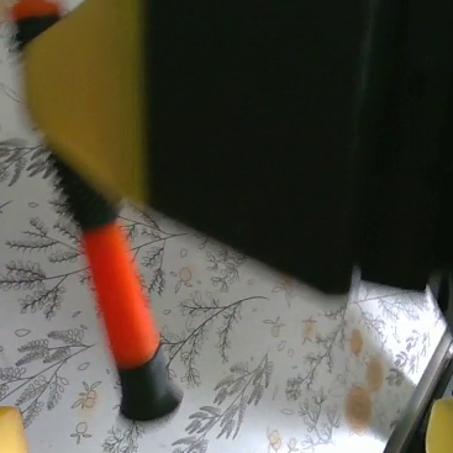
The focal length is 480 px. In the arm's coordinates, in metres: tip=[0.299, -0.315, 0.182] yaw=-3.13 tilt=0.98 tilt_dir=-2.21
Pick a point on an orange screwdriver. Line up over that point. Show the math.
Orange screwdriver: pixel (115, 300)
Where the gripper would land: (163, 421)
Error right in the image ≈ -0.017 m
Error up in the image ≈ 0.025 m
Image right, in the arm's axes = (cos(yaw), sin(yaw)) = (cos(-3.13), sin(-3.13)) = (-1.000, -0.012)
Image up, in the arm's axes = (-sin(yaw), cos(yaw)) = (0.012, -1.000)
Move = error right × image right + error up × image up = -0.017 × (-1.000, -0.012) + 0.025 × (0.012, -1.000) = (0.017, -0.025) m
Target = tip + move = (0.299, -0.315) + (0.017, -0.025) = (0.316, -0.340) m
Distance to move = √(0.017² + (-0.025)²) = 0.030 m
Lined up to begin with (within 0.02 m)? 0.030 ≥ 0.02, so no
